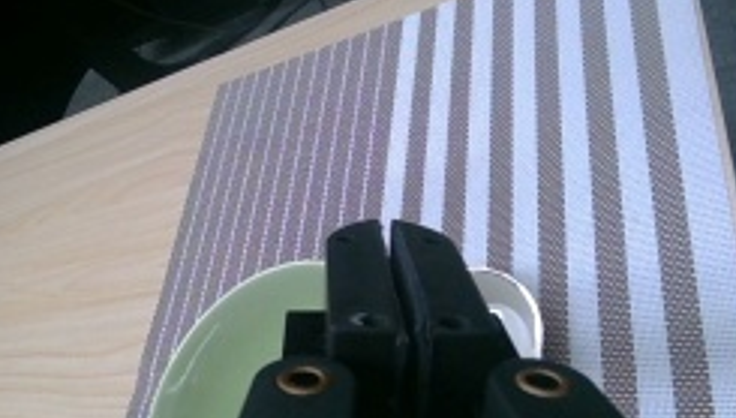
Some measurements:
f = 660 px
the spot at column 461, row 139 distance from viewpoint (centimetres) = 33.5
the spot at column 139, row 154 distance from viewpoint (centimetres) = 48.7
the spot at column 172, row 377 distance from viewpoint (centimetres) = 25.8
